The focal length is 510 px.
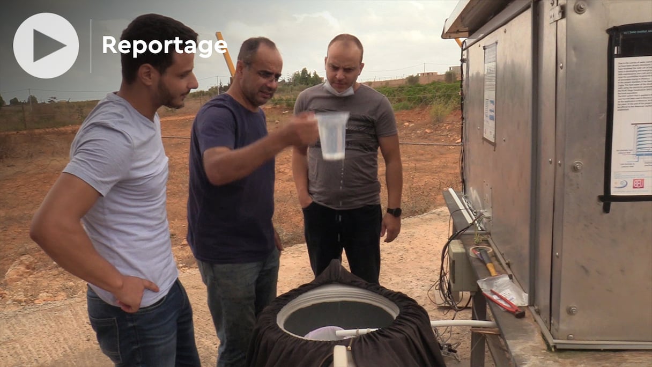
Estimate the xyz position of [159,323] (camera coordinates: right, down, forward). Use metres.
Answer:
(-0.65, 0.55, 1.99)

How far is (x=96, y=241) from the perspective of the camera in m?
1.84

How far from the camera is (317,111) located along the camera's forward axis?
3.56m

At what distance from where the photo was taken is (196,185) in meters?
2.46

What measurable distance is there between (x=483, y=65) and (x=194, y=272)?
13.8 feet

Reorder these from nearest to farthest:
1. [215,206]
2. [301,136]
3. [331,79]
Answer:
1. [301,136]
2. [215,206]
3. [331,79]

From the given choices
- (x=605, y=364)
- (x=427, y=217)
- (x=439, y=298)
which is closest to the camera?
(x=605, y=364)

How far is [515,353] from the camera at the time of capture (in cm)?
161

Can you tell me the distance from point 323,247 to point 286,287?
178cm

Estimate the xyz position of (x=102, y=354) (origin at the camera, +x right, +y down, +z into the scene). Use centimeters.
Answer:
(-178, 136, 403)

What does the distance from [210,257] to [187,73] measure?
934 millimetres

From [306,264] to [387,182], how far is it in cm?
249

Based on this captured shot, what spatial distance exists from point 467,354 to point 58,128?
23677 mm

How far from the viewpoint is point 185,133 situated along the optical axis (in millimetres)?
22734

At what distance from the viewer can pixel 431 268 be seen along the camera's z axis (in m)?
5.66

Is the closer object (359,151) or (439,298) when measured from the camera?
(359,151)

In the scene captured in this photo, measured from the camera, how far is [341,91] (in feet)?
11.4

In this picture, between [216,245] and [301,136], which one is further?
[216,245]

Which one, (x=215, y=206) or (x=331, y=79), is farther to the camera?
(x=331, y=79)

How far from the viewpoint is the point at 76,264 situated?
165cm

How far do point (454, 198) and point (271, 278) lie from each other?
1730mm

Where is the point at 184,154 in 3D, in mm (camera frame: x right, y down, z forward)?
(-4686, -951, 16812)

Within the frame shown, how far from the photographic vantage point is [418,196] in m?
10.2
